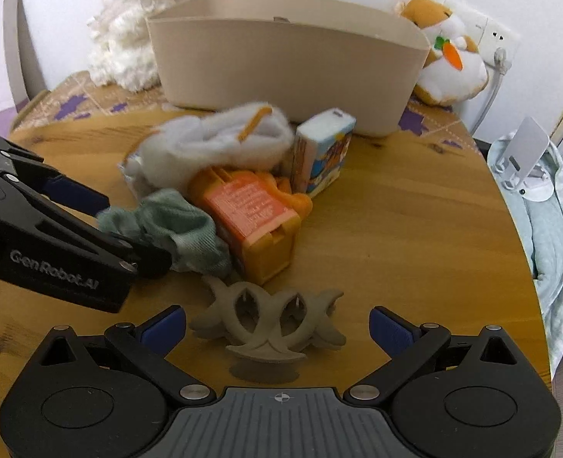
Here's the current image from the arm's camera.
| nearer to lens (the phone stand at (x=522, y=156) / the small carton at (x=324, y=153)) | small carton |
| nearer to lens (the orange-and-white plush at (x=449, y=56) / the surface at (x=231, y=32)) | surface at (x=231, y=32) |
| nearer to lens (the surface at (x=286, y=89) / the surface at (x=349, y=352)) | surface at (x=349, y=352) |
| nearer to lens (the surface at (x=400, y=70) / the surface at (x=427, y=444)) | surface at (x=427, y=444) |
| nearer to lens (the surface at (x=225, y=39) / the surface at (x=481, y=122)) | surface at (x=225, y=39) |
